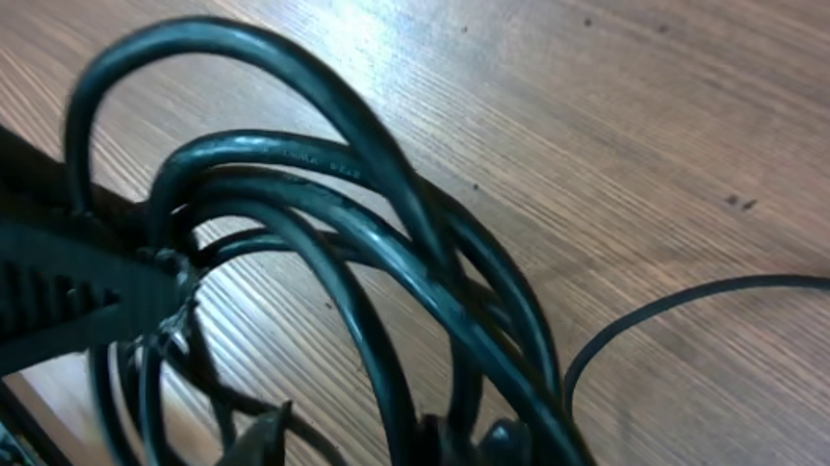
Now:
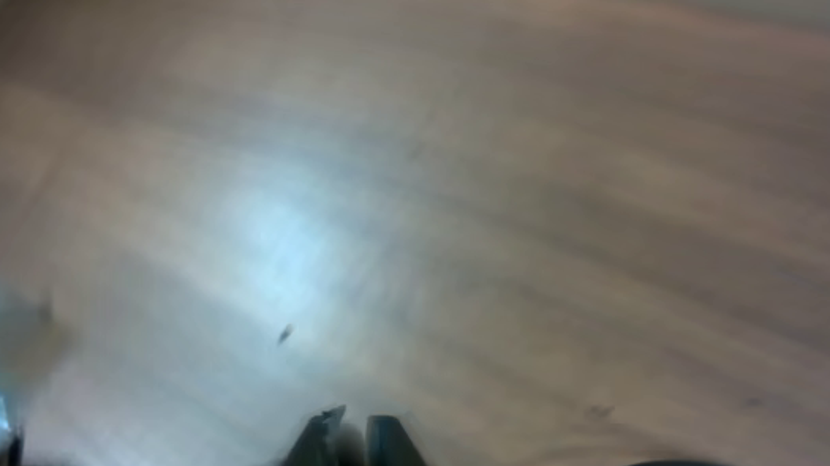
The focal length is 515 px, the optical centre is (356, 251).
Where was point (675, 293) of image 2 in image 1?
out of view
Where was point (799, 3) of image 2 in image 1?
out of view
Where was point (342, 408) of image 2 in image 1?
hidden
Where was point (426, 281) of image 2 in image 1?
[524, 13]
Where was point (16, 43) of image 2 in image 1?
out of view
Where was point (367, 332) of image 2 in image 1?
[435, 80]
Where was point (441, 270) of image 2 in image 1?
out of view
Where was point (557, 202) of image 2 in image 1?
out of view
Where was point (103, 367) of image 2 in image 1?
[128, 111]
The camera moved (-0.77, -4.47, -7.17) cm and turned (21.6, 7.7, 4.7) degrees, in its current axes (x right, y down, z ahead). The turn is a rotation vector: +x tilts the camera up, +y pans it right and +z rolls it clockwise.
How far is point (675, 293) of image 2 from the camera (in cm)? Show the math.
Match in image 1: out of view, so can't triangulate
Depth ≈ 34.0 cm
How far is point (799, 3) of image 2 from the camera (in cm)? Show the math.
Match in image 1: out of view, so can't triangulate
Depth ≈ 37.2 cm
